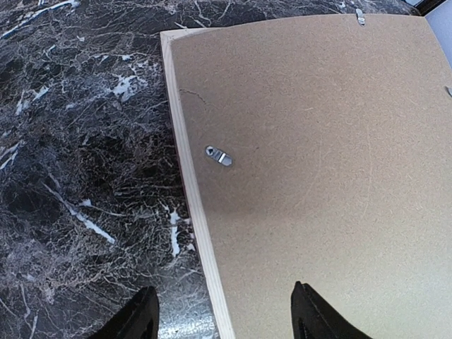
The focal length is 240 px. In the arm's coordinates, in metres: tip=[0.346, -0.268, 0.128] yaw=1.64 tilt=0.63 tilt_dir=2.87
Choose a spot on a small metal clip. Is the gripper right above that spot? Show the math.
Small metal clip: pixel (217, 155)
Where the gripper would land: (193, 255)
Error right in the image ~ 0.021 m
Error up in the image ~ 0.087 m
Image right, in the arm's axes = (cos(yaw), sin(yaw)) = (cos(1.64), sin(1.64)) = (-0.069, 0.998)
Image up, in the arm's axes = (-sin(yaw), cos(yaw)) = (-0.998, -0.069)
Move = error right * image right + error up * image up = 0.021 * (-0.069, 0.998) + 0.087 * (-0.998, -0.069) = (-0.088, 0.015) m
Goal = tip + move = (0.346, -0.268) + (-0.088, 0.015) = (0.258, -0.253) m
Length of the move = sqrt((-0.088)**2 + 0.015**2) = 0.089 m
Lined up (within 0.02 m)? 0.089 >= 0.02, so no
